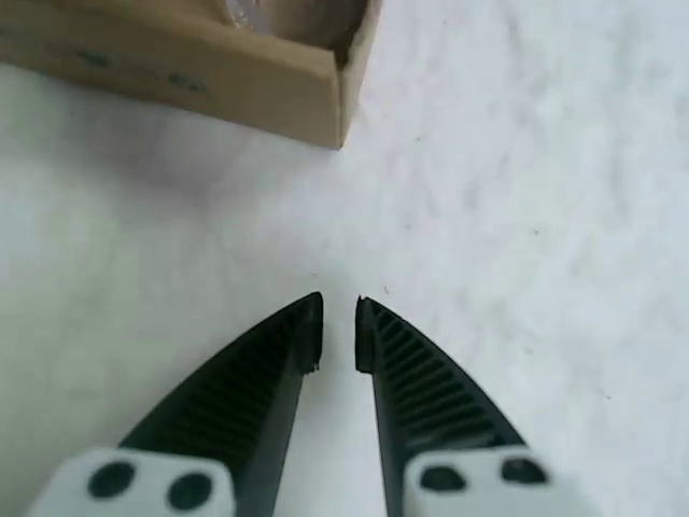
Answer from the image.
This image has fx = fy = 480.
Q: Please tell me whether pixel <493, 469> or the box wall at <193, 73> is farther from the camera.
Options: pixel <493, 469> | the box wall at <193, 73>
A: the box wall at <193, 73>
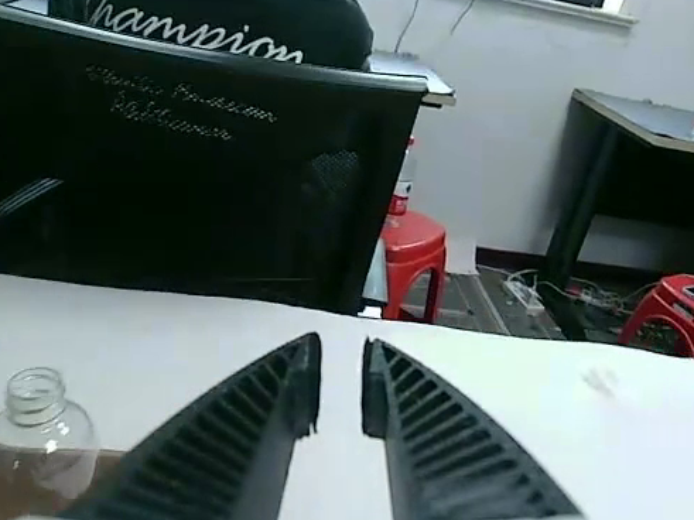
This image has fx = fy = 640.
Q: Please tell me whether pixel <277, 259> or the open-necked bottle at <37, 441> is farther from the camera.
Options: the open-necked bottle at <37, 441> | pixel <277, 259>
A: pixel <277, 259>
